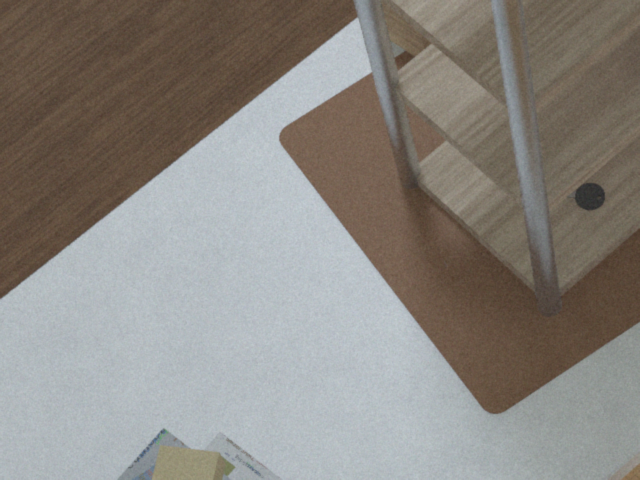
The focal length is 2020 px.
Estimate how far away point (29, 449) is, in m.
1.759
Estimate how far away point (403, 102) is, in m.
1.707
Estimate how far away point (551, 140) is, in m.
1.629
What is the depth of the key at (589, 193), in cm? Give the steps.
Real span ≈ 2.6 cm
Opposite edges: (580, 207), (596, 184)
Span in the image = √((596 - 580)² + (207 - 184)²) = 28 px
Depth = focal length · real span / span in the image = 2020 · 2.6 / 28 = 187.6 cm
